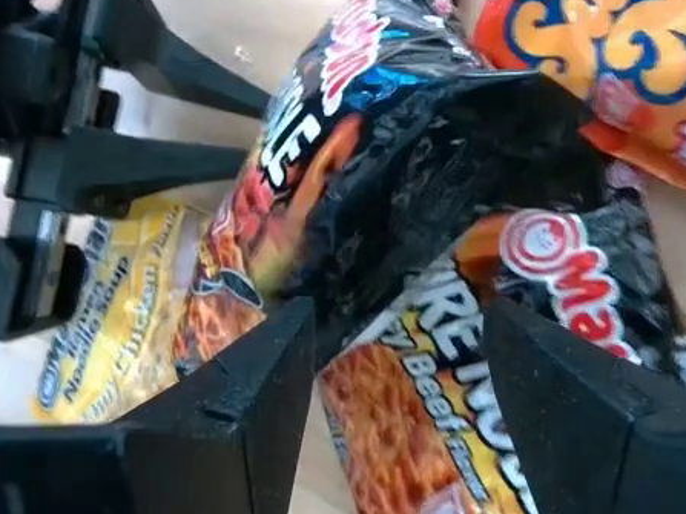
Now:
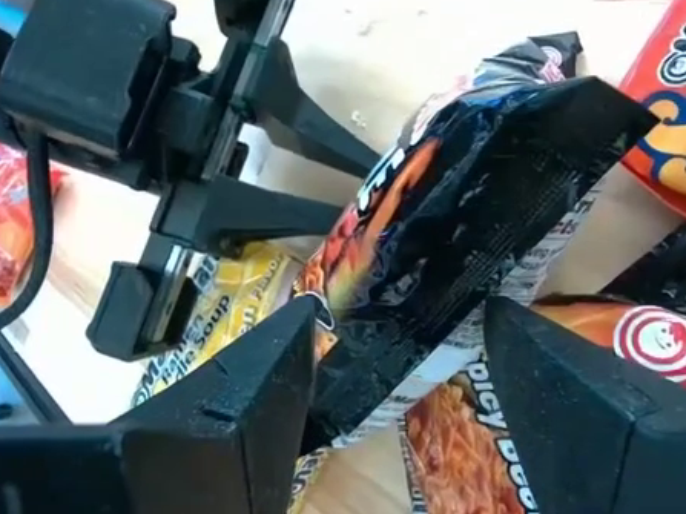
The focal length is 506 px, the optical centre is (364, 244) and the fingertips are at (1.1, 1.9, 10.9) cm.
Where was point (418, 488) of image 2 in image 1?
[334, 418]
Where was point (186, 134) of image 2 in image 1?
[27, 82]
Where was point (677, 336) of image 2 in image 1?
[556, 234]
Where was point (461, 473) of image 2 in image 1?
[370, 395]
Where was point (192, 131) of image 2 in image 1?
[34, 78]
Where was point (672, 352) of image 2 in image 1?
[553, 249]
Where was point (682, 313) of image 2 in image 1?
[559, 212]
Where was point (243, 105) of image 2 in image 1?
[96, 45]
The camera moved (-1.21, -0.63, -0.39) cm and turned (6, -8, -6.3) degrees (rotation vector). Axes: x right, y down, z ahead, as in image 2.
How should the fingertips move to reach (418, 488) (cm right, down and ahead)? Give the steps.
Match in image 1: (334, 418)
Lens distortion: small
Corrected for the turn = (334, 418) rotated by (-6, 8, 6.3) degrees = (382, 479)
Parallax in x = 382 - 418 = -36 px
Pixels from centre = 382 - 364 = 18 px
Depth = (focal length * move right - pixels from centre * move ahead) / parallax = (506 * (-1.21) - 18 * (-0.39)) / (-36) = (-612.26 - (-7.02)) / (-36) = -605.24 / (-36) = 16.8 cm
Right of the camera = (x - centre x) * depth / focal length = (418 - 364) * 16.8 / 506 = 1.8 cm
Down from the camera = (y - centre y) * depth / focal length = (488 - 244) * 16.8 / 506 = 8.1 cm
From the fingertips = (right, down, depth) - fingertips = (1.8, 8.1, 16.8) - (1.1, 1.9, 10.9) = (0.7, 6.2, 5.9) cm
If I closed now, would that point be between the fingertips? no
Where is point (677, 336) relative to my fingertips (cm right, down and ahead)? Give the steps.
Match in image 1: (556, 234)
Lens distortion: small
Corrected for the turn = (556, 234) rotated by (-6, 8, 6.3) degrees = (640, 315)
Parallax in x = 640 - 677 = -37 px
Pixels from centre = 640 - 364 = 276 px
Depth = (focal length * move right - pixels from centre * move ahead) / parallax = (506 * (-1.21) - 276 * (-0.39)) / (-37) = (-612.26 - (-107.64)) / (-37) = -504.62 / (-37) = 13.6 cm
Right of the camera = (x - centre x) * depth / focal length = (677 - 364) * 13.6 / 506 = 8.4 cm
Down from the camera = (y - centre y) * depth / focal length = (336 - 244) * 13.6 / 506 = 2.5 cm
From the fingertips = (right, down, depth) - fingertips = (8.4, 2.5, 13.6) - (1.1, 1.9, 10.9) = (7.3, 0.6, 2.7) cm
If I closed now, would that point be between the fingertips? no
